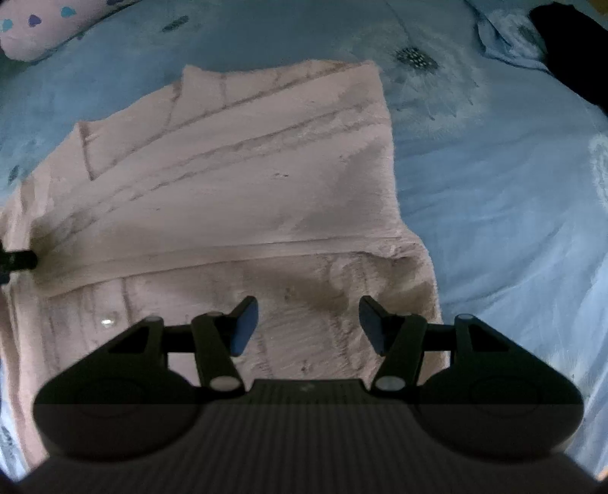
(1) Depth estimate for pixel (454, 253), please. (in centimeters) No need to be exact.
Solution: 18 cm
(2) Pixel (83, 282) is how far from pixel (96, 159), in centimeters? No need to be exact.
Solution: 14 cm
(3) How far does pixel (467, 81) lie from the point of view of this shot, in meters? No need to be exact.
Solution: 0.25 m
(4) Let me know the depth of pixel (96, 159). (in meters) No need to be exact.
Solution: 0.24 m
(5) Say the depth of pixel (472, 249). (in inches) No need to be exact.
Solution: 7 in
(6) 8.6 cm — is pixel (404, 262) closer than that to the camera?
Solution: No
